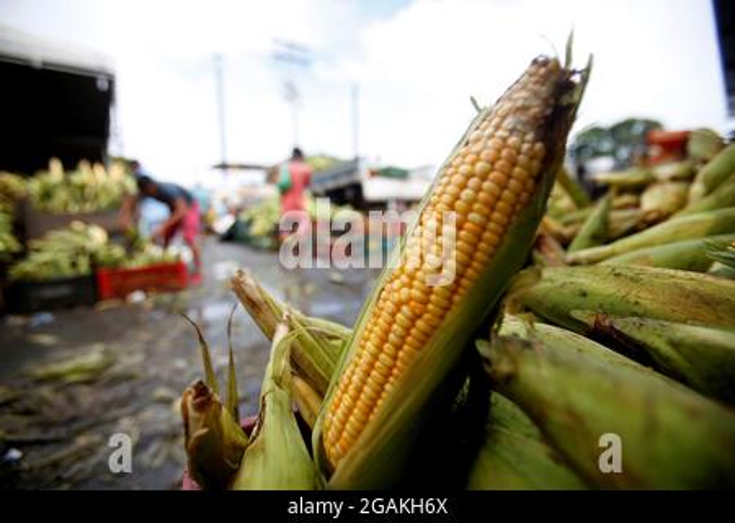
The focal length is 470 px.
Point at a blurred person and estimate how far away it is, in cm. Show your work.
Location: (175, 218)
Endpoints: (131, 162), (200, 281)
Size in pixels = sqrt((200 - 131)^2 + (281 - 162)^2) = 138 px
Physical size: about 110.3 cm
Distance = focal length * physical size / size in pixels = 470 * 110.3 / 138 = 375.7 cm
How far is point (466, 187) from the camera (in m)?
0.876
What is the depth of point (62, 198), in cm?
330.1
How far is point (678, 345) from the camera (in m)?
0.865
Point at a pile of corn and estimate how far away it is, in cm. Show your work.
Location: (80, 188)
Endpoints: (28, 192), (134, 183)
Size in pixels = sqrt((134 - 28)^2 + (192 - 183)^2) = 106 px
Physical size: about 78.4 cm
Distance = focal length * physical size / size in pixels = 470 * 78.4 / 106 = 347.6 cm
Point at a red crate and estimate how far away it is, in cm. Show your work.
Location: (141, 280)
Endpoints: (97, 285), (187, 275)
Size in pixels = sqrt((187 - 97)^2 + (285 - 275)^2) = 91 px
Physical size: about 63.0 cm
Distance = focal length * physical size / size in pixels = 470 * 63.0 / 91 = 325.4 cm
